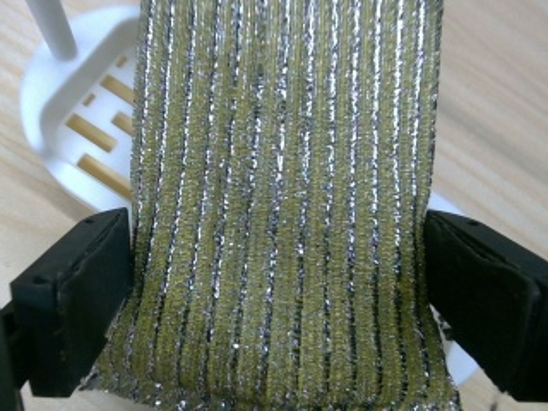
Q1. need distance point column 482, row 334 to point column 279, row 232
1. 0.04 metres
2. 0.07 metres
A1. 1. 0.04 metres

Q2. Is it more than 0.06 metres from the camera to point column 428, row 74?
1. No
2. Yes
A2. 2. Yes

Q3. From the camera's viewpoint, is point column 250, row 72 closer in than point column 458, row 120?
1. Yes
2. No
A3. 1. Yes

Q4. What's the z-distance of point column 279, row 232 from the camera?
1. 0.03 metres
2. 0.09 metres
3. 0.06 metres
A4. 2. 0.09 metres

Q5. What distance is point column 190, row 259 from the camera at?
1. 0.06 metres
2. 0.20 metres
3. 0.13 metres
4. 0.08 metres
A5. 4. 0.08 metres

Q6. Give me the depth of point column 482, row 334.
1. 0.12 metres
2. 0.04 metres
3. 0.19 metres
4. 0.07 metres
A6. 4. 0.07 metres

